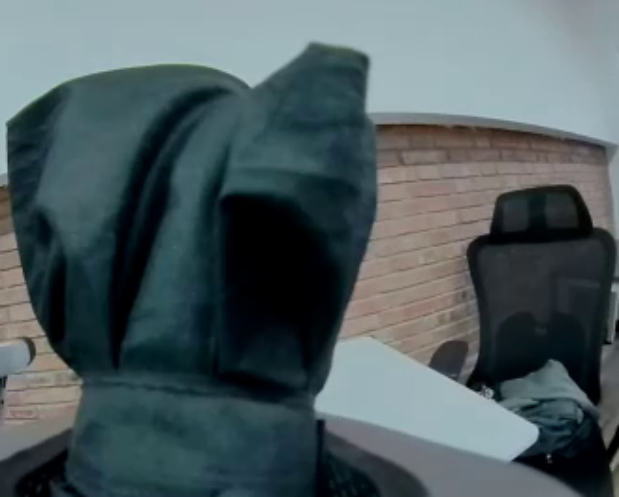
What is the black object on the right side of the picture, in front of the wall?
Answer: An office chair with a headrest
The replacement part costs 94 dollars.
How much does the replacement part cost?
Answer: The replacement part costs 94 dollars.
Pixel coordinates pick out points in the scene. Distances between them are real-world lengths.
Give me the direct distance from the spot at (330, 12) to the spot at (247, 418). Round it.
Answer: Straight line: 43 inches.
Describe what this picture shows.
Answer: A dark greenish piece of bunched fabric fills the left of the view, with a white flat surface, a black mesh chair with clothing on it and a brick wall behind.
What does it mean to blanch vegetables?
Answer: Boil briefly, then cool in ice water
Give me the direct distance from the spot at (213, 29) to the spot @ (192, 260). Round it.
Answer: roughly 35 inches
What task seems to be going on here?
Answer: A piece of dark fabric seems to be held up or handled in front of the camera.
